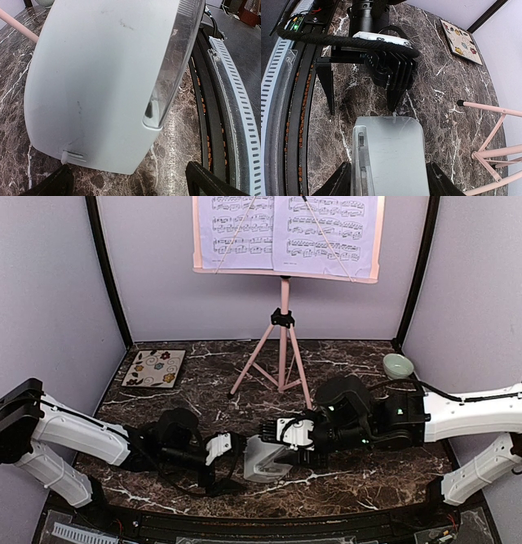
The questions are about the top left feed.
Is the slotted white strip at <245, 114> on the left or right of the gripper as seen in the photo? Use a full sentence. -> Compared with the jaws, the slotted white strip at <245, 114> is off to the right.
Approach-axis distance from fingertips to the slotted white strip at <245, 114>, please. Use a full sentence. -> The fingertips would draw even with the slotted white strip at <245, 114> after a forward move of 3.7 in.
